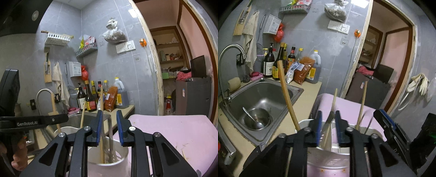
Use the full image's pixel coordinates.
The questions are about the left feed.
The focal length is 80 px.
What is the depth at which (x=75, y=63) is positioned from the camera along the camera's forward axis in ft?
2.518

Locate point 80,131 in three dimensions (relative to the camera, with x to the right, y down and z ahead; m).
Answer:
(-0.027, 0.039, 0.072)

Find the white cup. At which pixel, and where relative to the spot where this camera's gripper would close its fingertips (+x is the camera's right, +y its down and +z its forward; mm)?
[122,162], offset (17, 54, -53)

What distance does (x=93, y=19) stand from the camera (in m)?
0.767

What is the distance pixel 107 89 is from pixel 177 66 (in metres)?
1.664

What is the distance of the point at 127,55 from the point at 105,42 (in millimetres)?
282

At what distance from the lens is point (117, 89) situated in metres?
0.644

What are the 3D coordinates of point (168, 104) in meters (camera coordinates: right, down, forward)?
(1.126, 0.242, 1.241)

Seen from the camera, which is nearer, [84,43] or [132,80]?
[132,80]

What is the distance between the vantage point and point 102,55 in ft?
2.570

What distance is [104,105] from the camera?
0.673 m

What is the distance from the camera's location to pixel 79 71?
2.636 ft

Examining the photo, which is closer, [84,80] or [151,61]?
[151,61]

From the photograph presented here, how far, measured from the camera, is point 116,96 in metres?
0.648

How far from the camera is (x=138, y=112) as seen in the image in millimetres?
671

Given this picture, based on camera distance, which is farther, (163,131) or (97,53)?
(97,53)

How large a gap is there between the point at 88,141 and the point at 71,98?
0.778 m

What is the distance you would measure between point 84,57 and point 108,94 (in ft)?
1.911
